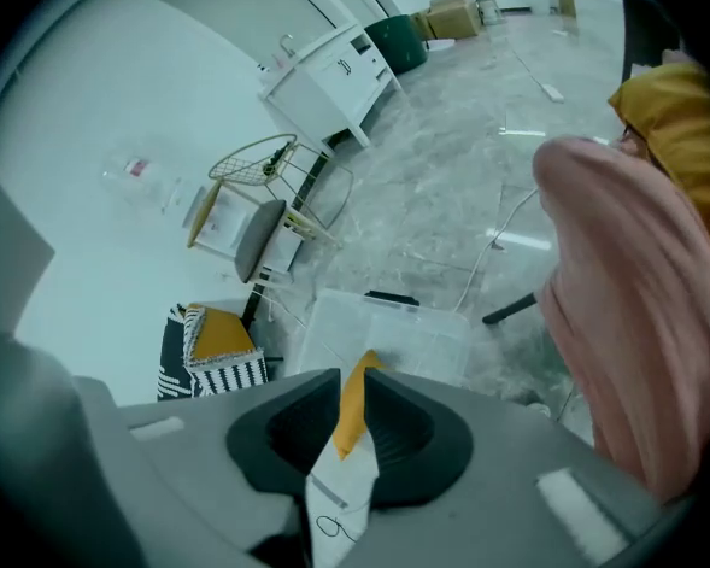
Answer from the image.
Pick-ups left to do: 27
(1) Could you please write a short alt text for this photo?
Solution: A gripper's fisheye view of a bright room with a marble-patterned floor, chairs, a white cabinet and colourful fabric.
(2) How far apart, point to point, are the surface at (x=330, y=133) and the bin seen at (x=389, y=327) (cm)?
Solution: Estimated: 148.8 centimeters.
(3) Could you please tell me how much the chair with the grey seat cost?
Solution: Sorry, I can't tell from a photo.
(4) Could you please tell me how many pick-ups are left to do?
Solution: 27 pick-ups
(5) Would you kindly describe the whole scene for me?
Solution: This is a wide, distorted view of a room with a shiny, marble-patterned grey floor and pale walls, seen past a gripper with dark jaws. Chairs and a white cabinet with a faucet stand along the wall on the left, with cardboard boxes farther back. Pink and yellow fabric fills much of the right side, and a clear plastic container sits on the floor near the gripper.
